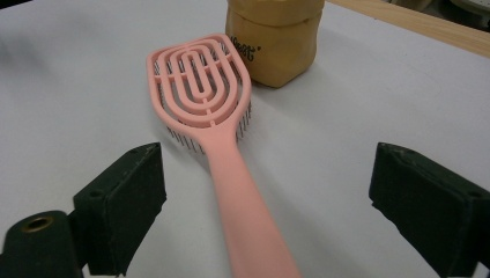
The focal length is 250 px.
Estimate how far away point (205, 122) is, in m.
0.17
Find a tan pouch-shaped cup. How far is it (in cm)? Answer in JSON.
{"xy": [271, 31], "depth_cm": 18.6}
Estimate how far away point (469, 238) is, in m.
0.06
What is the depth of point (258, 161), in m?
0.18
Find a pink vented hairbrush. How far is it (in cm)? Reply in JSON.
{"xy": [198, 73], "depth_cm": 19.4}
